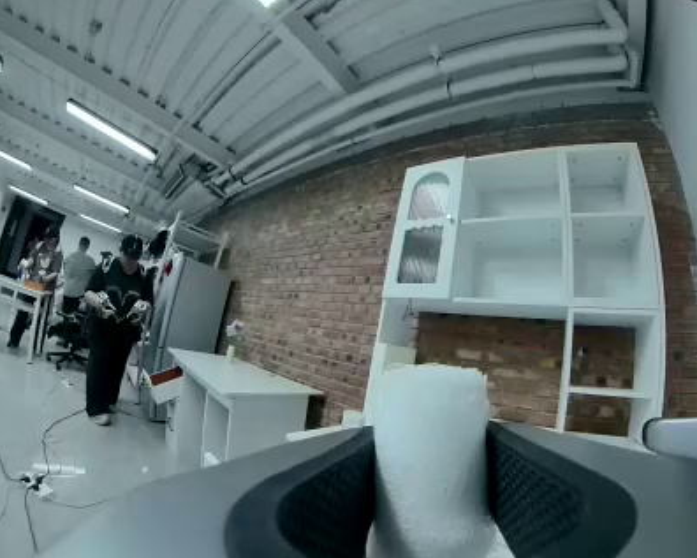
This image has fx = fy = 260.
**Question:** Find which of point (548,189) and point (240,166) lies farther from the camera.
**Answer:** point (240,166)

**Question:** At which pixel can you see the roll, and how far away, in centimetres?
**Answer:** (428,472), 7 centimeters

